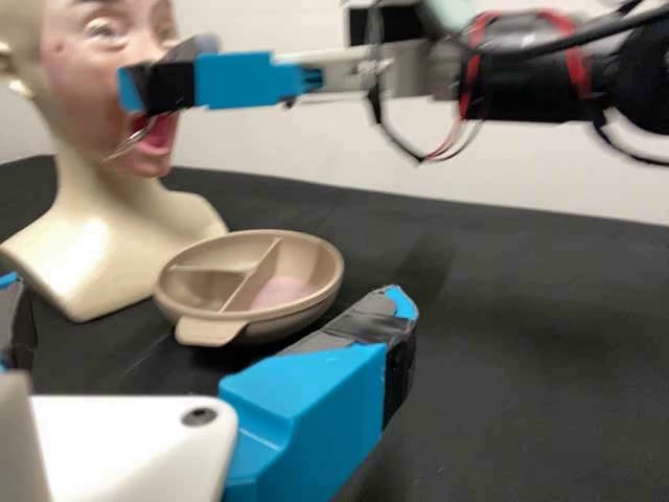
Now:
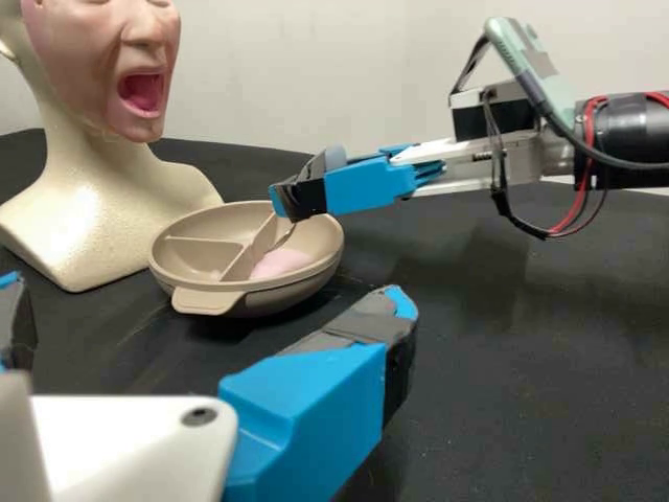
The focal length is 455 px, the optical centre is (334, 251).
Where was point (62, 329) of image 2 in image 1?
[68, 358]
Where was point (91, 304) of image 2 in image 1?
[97, 333]
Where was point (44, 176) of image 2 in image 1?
[55, 207]
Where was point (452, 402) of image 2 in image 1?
[447, 433]
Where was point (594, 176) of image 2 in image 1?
moved
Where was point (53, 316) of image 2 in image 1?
[60, 344]
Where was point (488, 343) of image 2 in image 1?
[483, 374]
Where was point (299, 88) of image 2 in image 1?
[302, 120]
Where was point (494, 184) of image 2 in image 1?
moved
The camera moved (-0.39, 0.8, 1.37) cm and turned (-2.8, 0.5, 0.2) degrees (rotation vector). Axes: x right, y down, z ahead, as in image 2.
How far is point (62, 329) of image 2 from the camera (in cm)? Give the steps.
Match in image 1: (68, 358)
Lens distortion: small
Corrected for the turn = (68, 358) rotated by (2.8, -0.5, -0.2) degrees = (66, 336)
Parallax in y = 336 - 329 = 7 px, too small to triangulate
Estimated depth ~ 39.6 cm
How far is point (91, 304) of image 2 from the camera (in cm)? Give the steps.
Match in image 1: (97, 333)
Lens distortion: small
Corrected for the turn = (97, 333) rotated by (2.8, -0.5, -0.2) degrees = (94, 311)
Parallax in y = 311 - 304 = 7 px, too small to triangulate
Estimated depth ~ 42.8 cm
